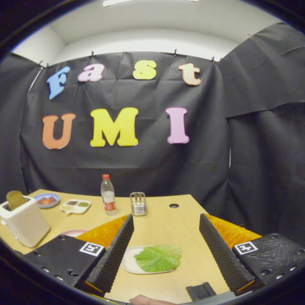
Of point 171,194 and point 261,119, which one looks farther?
point 171,194

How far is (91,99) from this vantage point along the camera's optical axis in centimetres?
91.8

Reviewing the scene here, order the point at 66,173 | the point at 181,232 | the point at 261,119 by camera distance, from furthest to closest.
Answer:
the point at 66,173
the point at 261,119
the point at 181,232

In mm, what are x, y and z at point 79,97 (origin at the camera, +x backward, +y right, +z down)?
(-902, -609, -505)

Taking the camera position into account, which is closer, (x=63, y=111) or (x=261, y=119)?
(x=261, y=119)

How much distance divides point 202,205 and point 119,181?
69.9cm

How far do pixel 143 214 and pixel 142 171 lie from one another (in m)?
0.41

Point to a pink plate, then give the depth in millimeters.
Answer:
(73, 233), 355 millimeters

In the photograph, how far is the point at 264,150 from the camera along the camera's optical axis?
0.61m

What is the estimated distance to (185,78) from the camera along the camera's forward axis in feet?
3.16

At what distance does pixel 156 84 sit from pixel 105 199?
3.263 ft

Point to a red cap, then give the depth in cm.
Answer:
(106, 177), 59.3 cm

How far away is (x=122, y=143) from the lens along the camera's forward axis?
0.96 metres

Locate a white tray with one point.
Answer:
(127, 263)

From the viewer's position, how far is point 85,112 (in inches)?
36.12

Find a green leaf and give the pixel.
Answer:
[158, 257]

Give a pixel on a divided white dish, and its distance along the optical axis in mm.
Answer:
(76,206), 616 mm

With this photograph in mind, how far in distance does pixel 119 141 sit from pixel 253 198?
40.50 inches

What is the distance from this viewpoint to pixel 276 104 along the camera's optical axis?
47.7 cm

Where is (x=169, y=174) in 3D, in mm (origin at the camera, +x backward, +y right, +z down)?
(-994, 125, 185)

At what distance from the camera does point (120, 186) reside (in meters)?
0.94

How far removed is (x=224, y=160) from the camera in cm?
94.6

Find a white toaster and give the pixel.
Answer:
[22,221]
